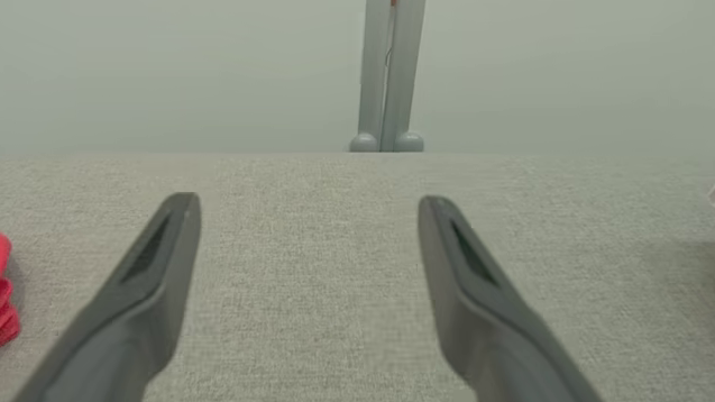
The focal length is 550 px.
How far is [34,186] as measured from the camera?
37.5cm

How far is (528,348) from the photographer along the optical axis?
7.5 cm

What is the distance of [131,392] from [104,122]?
28.87 inches

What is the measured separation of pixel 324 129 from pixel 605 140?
1.388ft

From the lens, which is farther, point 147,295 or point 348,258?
point 348,258

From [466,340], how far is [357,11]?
2.201 ft

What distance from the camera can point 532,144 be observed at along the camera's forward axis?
84.6cm

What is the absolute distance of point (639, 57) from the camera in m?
0.795

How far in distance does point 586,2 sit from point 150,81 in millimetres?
582

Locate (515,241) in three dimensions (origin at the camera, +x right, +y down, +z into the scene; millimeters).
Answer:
(95, 24, 344)

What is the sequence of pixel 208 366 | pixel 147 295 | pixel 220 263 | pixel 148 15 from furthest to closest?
pixel 148 15
pixel 220 263
pixel 208 366
pixel 147 295

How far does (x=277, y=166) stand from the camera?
0.418 meters

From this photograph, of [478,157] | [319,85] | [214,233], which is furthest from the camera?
[319,85]

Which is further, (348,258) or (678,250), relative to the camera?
(678,250)

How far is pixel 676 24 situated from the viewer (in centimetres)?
77.7

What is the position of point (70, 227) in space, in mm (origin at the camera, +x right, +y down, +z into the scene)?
(-181, 17, 329)

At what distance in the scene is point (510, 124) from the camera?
82.2cm

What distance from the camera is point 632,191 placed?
420 millimetres

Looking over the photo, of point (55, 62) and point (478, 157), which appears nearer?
point (478, 157)

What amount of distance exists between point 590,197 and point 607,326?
0.140m

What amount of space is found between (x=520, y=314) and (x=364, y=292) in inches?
8.51

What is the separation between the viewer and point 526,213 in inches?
14.78

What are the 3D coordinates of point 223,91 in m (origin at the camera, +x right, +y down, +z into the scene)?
(-0.180, -0.150, 0.725)
